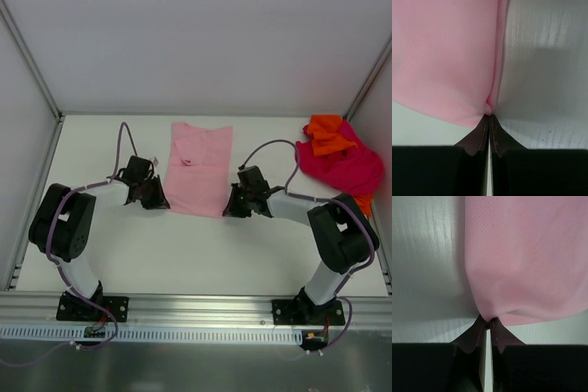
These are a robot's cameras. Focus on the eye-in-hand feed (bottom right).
From where this photo was taken, how far away is point (407, 293)? In meters, please. Just the number.
0.110

Looking at this photo, is the pink shirt at (542, 257) or point (444, 268) farther from where the picture was taken?
pink shirt at (542, 257)

Where along the depth axis is point (507, 234), counting from the camera? In meters, please. Just the number.
0.117

